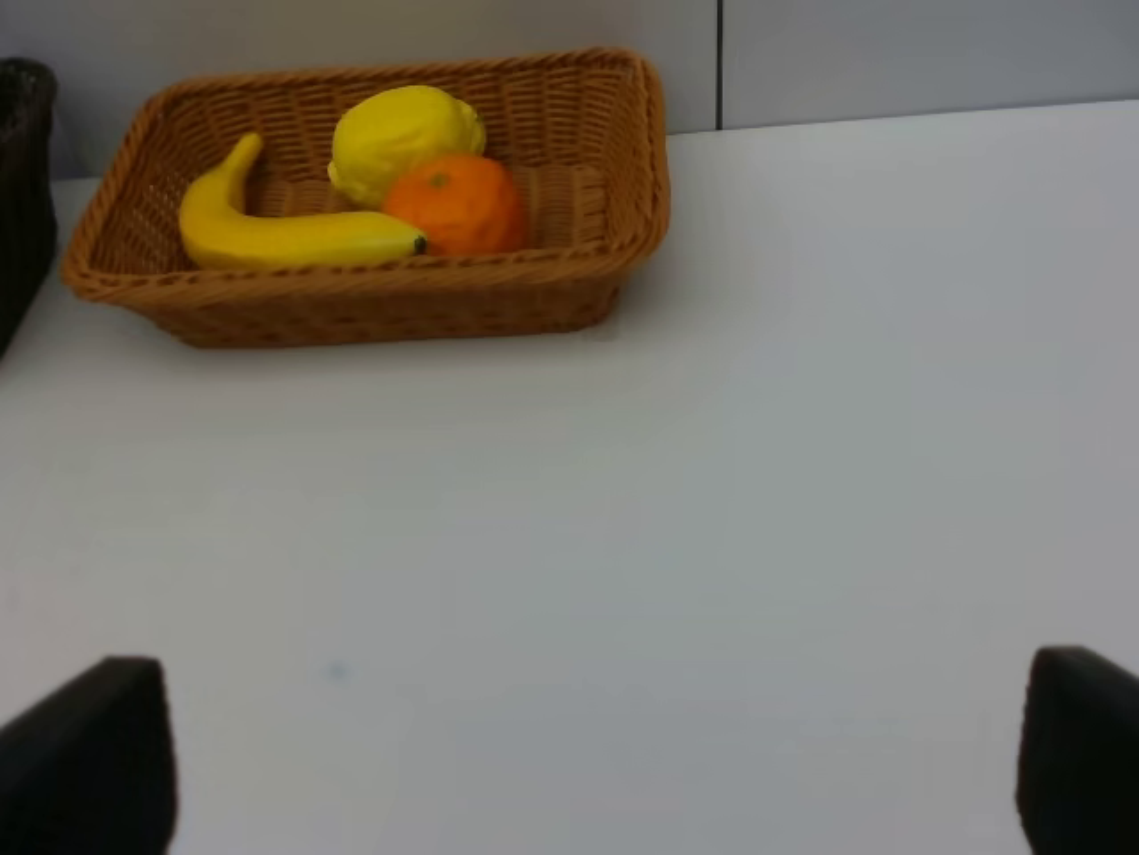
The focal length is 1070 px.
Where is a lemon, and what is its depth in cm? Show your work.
Location: (401, 129)
Endpoints: (330, 175), (467, 104)
Span in the image = √((467 − 330)² + (175 − 104)²) = 154 px
True span ≈ 8.4 cm
Distance from the camera = focal length × true span / span in the image = 1070 × 8.4 / 154 = 58.4 cm
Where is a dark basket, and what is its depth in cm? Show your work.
Location: (29, 152)
Endpoints: (28, 61), (28, 307)
Span in the image = 307 − 61 = 246 px
True span ≈ 13.9 cm
Distance from the camera = focal length × true span / span in the image = 1070 × 13.9 / 246 = 60.5 cm
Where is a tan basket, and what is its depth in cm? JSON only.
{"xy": [575, 120], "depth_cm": 63.3}
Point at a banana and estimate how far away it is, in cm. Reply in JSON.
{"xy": [226, 239], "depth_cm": 55.1}
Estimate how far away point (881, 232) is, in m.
0.591
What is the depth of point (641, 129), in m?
0.569
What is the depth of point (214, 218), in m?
0.566
